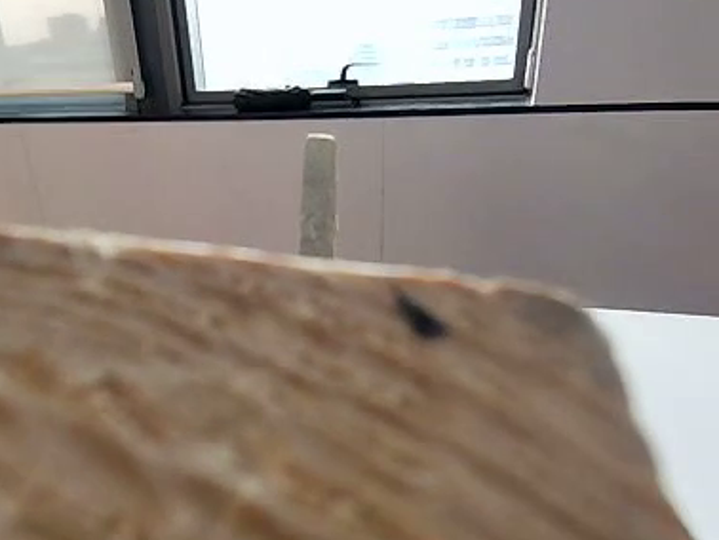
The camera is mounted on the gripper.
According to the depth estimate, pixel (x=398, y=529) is 60 millimetres from the camera.
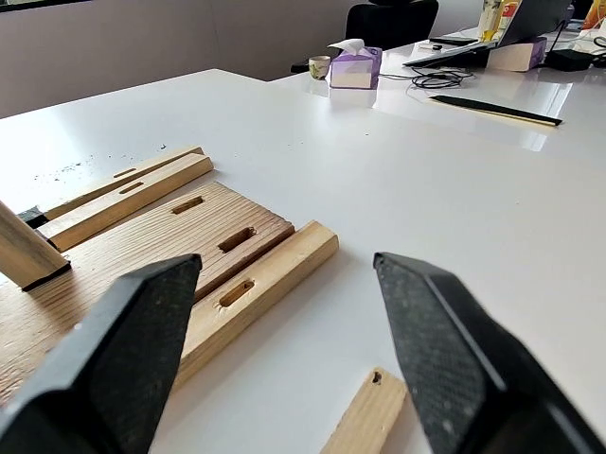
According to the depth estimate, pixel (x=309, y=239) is 248 millimetres from the camera.
